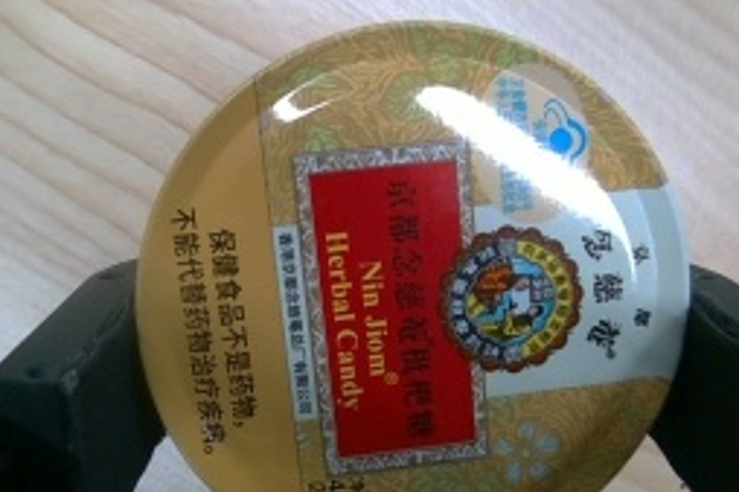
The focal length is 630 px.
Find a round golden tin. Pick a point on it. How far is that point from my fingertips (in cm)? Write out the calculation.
Where the fingertips would meet: pixel (398, 295), depth ≈ 11.2 cm
Round golden tin: pixel (411, 304), depth ≈ 6.7 cm
Forward = object depth − fingertip depth = 6.7 − 11.2 = -4.5 cm
Right of the fingertips ≈ -0.2 cm
Down from the fingertips ≈ -0.2 cm
Straight-line distance = √(forward² + right² + down²) = √((-4.5)² + (-0.2)² + (-0.2)²) = 4.5 cm
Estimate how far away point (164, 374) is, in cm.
6.8
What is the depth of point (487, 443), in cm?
7.1
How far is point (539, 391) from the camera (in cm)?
7.0
